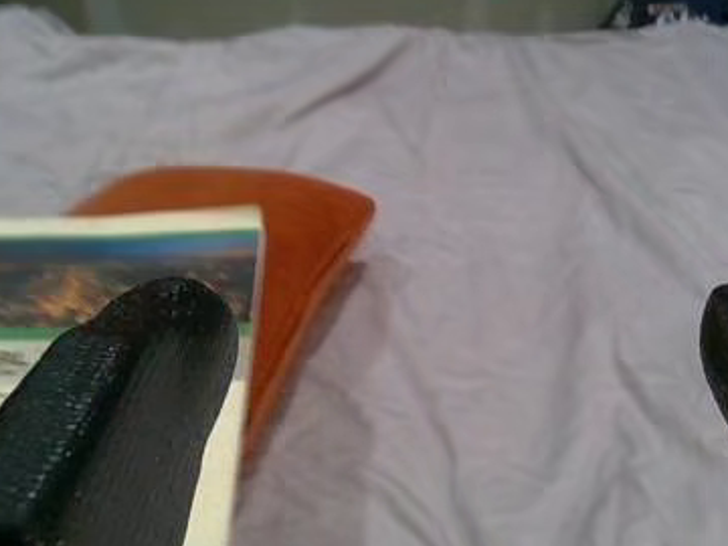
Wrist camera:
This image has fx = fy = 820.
Query: What's the depth to the spot at [77, 108]?
Result: 98.3 centimetres
Query: Say whether the spot at [199, 261] sits closer to the lens than the spot at [526, 271] does. Answer yes or no.
Result: yes
Query: What's the depth to the spot at [476, 122]?
Result: 90.7 centimetres
Query: Guess how far the spot at [593, 178] is from the lens.
Result: 78.1 centimetres
Query: From where this photo was taken, how far away is the spot at [502, 239]?
Result: 70.9 centimetres
Query: Check: the spot at [613, 514] nearer than 19 centimetres to camera? Answer yes or no.
Result: no
